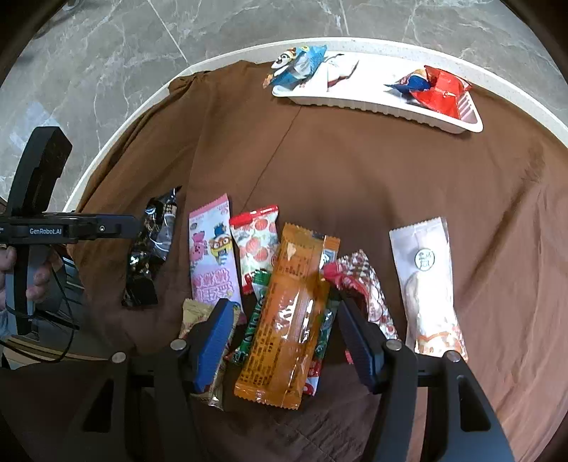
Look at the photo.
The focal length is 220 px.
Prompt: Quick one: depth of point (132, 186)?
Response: 0.286 m.

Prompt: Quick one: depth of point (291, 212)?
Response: 0.188 m.

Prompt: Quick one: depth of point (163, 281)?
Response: 0.196 m.

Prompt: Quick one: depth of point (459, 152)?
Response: 0.166 m.

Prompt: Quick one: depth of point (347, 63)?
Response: 0.253 m.

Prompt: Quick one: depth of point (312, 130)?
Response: 0.227 m.

